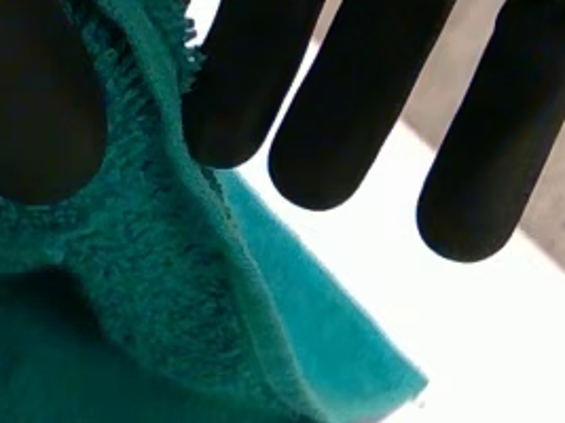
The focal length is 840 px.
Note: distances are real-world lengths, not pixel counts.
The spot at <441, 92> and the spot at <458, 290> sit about 22.2 centimeters from each other.
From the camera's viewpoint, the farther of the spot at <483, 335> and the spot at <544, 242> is the spot at <544, 242>.
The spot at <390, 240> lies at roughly 45.3 centimeters from the camera.
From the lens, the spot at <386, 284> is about 41.1 centimeters away.
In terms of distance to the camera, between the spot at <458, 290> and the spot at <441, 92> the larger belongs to the spot at <441, 92>.
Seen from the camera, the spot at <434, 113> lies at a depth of 64.4 centimeters.
